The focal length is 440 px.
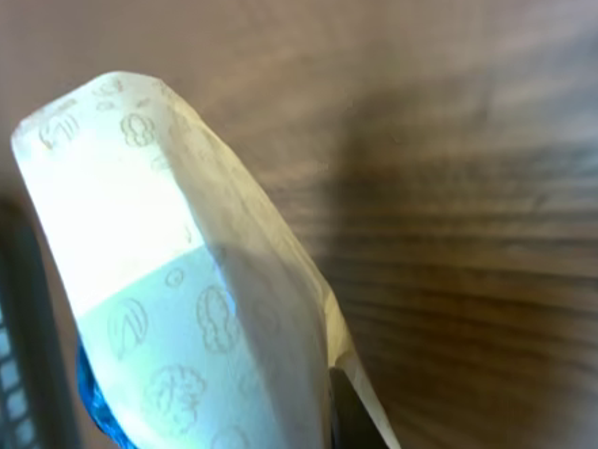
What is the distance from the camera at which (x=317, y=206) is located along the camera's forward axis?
0.512ft

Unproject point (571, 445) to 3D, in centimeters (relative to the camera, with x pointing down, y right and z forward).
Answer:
(5.7, 7.0, 11.0)

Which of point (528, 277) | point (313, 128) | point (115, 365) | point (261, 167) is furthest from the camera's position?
point (261, 167)

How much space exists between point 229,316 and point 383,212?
8.3 centimetres

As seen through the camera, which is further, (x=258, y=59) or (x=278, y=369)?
(x=258, y=59)

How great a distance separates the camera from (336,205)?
0.490ft

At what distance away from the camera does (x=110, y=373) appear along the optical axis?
0.204 feet

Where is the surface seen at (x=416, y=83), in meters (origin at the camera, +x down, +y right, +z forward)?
(-0.038, 0.032, 0.119)

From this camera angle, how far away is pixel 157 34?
0.672 feet

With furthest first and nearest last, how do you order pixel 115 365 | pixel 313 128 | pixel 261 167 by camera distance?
pixel 261 167
pixel 313 128
pixel 115 365

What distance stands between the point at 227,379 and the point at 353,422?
0.071 feet

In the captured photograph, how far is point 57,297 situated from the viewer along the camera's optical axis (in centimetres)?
45.7

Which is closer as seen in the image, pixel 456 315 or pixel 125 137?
pixel 125 137

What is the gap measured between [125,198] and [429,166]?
0.083 metres

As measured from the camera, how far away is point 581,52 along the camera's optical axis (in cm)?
9.0

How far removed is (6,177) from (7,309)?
14.9cm

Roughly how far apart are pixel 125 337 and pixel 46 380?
1.668ft

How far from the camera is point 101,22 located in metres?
0.243

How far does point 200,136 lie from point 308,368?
0.144 feet

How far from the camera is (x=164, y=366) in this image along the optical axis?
0.062 m

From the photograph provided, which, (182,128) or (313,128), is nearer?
(182,128)

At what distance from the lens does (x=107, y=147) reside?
0.070 metres

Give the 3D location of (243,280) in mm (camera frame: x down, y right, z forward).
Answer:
(8, -8, 67)
